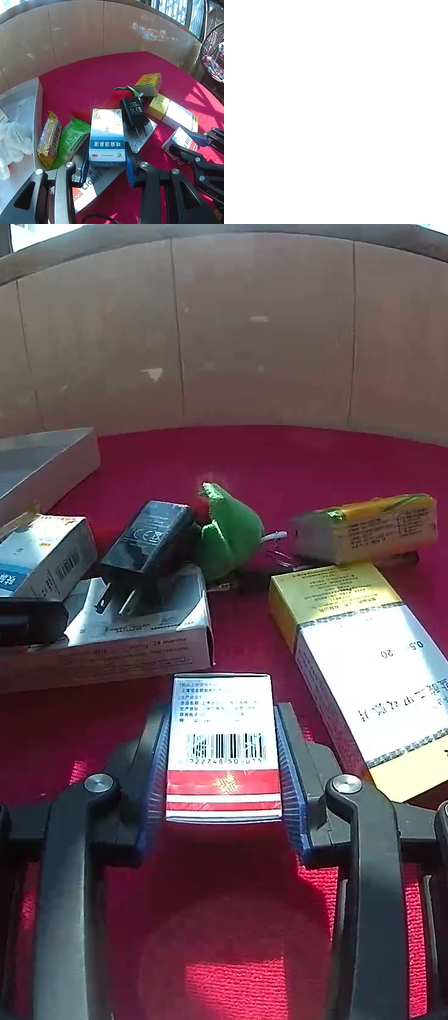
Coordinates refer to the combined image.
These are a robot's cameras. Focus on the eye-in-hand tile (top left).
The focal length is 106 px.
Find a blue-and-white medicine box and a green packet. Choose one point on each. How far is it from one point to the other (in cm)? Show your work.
Blue-and-white medicine box: at (106, 138), depth ≈ 10.9 cm
Green packet: at (72, 138), depth ≈ 15.2 cm
Difference across the image ≈ 5.3 cm
Depth difference = 15.2 - 10.9 = 4.3 cm
Total distance = sqrt(difference across the image^2 + depth difference^2) = sqrt(5.3^2 + 4.3^2) = 6.8 cm
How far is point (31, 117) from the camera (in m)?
0.188
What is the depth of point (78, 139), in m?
0.150
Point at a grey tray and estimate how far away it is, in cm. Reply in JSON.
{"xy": [38, 96], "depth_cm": 18.9}
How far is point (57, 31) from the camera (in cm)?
23.0
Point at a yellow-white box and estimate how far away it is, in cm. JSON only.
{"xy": [172, 114], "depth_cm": 17.6}
